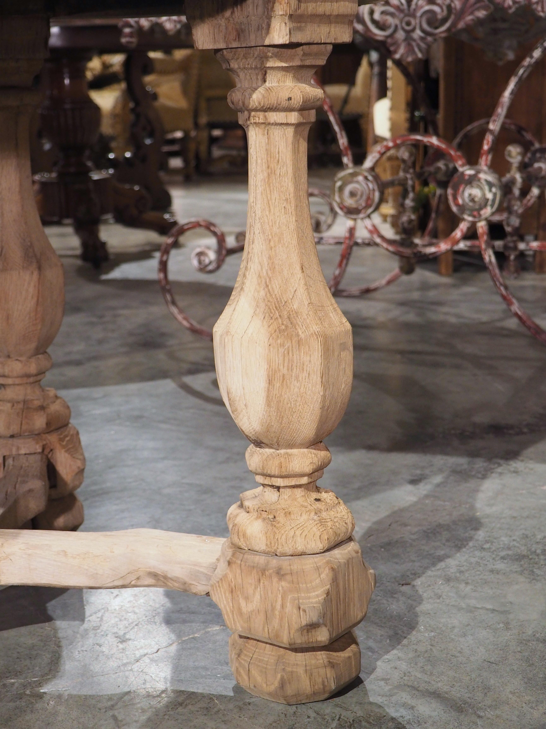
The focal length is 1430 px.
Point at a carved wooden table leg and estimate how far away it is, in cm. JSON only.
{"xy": [144, 135], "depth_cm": 387.4}
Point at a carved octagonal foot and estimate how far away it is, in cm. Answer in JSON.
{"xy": [293, 669], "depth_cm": 147.6}
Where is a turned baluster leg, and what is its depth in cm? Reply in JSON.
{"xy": [287, 407], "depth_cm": 143.9}
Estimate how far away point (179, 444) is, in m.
2.020
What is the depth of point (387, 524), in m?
1.775
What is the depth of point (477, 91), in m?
3.110
